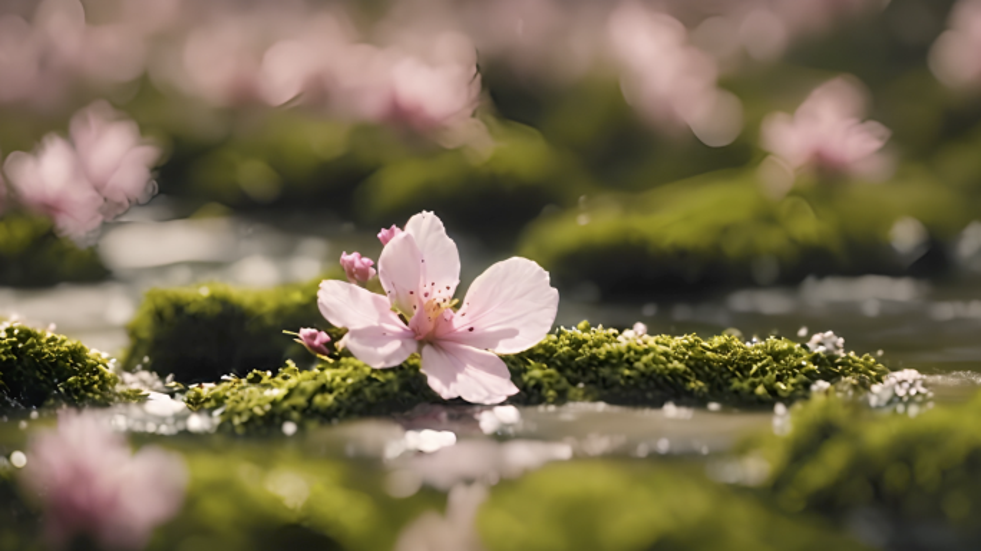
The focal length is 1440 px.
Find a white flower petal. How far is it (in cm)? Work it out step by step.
Position in the image: (505, 309)
Opposite edges: (441, 342), (548, 283)
Span in the image = sqrt((548 - 441)**2 + (342 - 283)**2) = 122 px
Physical span ~ 1.8 cm
Depth = focal length * physical span / span in the image = 1440 * 1.8 / 122 = 21.2 cm
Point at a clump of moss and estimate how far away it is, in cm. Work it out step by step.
Position in the image: (548, 379)
Opposite edges: (187, 396), (875, 362)
Span in the image = sqrt((875 - 187)**2 + (396 - 362)**2) = 689 px
Physical span ~ 10.8 cm
Depth = focal length * physical span / span in the image = 1440 * 10.8 / 689 = 22.6 cm
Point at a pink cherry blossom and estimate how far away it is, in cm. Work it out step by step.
Position in the image: (432, 316)
Opposite edges: (320, 290), (547, 333)
Span in the image = sqrt((547 - 320)**2 + (333 - 290)**2) = 231 px
Physical span ~ 3.3 cm
Depth = focal length * physical span / span in the image = 1440 * 3.3 / 231 = 20.6 cm
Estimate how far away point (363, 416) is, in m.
0.215
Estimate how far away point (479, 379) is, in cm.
20.8
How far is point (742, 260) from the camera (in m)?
0.305
